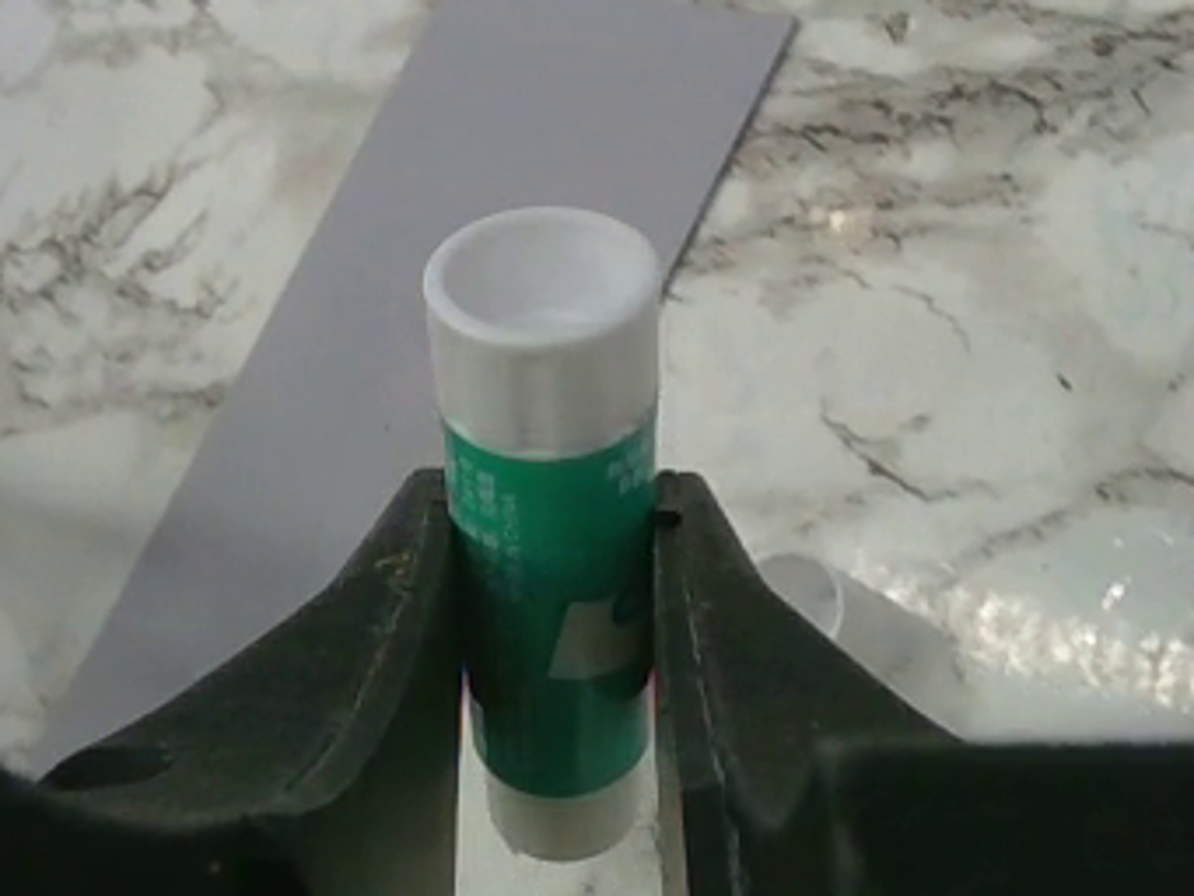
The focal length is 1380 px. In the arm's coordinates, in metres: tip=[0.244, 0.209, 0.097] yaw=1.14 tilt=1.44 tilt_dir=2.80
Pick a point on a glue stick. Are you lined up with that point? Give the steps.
Glue stick: pixel (540, 323)
Where the gripper would land, going straight down: (895, 693)
Offset right in the picture ≈ 0.025 m, after correcting for the viewing angle (in raw pixels, the point is left of the landing spot)
Offset up in the picture ≈ -0.003 m
Picture right, in the arm's axes = (cos(yaw), sin(yaw)) = (cos(1.14), sin(1.14)) = (0.418, 0.909)
Picture up, in the arm's axes = (-sin(yaw), cos(yaw)) = (-0.909, 0.418)
Move = offset right × picture right + offset up × picture up = 0.025 × (0.418, 0.909) + (-0.003) × (-0.909, 0.418) = (0.013, 0.021) m
Target = tip + move = (0.244, 0.209) + (0.013, 0.021) = (0.257, 0.230) m
Length of the move = √(0.013² + 0.021²) = 0.025 m
Lined up (within 0.02 m)? 0.025 ≥ 0.02, so no
